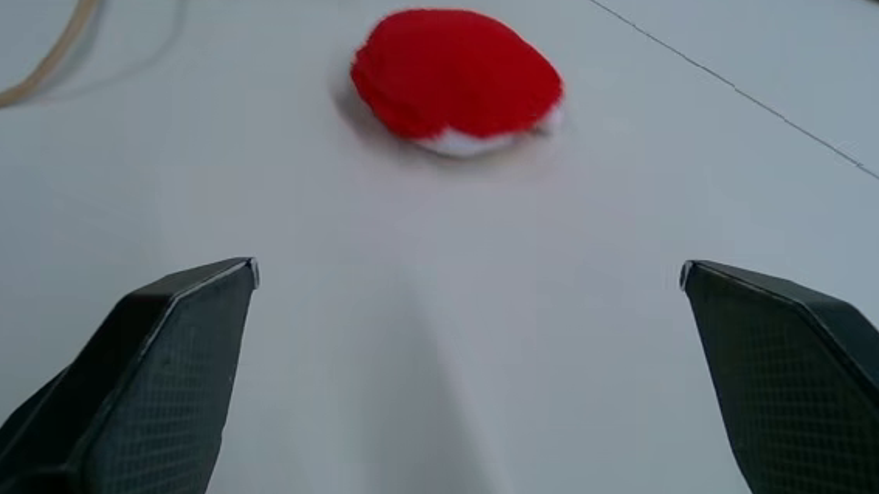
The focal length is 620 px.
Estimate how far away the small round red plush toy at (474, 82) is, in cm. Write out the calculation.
Real span ~ 7.6 cm
Opposite edges: (354, 82), (561, 82)
Apparent span = 561 - 354 = 207 px
Depth = focal length * real span / apparent span = 620 * 7.6 / 207 = 22.8 cm
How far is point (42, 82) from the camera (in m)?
0.193
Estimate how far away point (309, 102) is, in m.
0.223
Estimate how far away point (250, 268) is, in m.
0.100
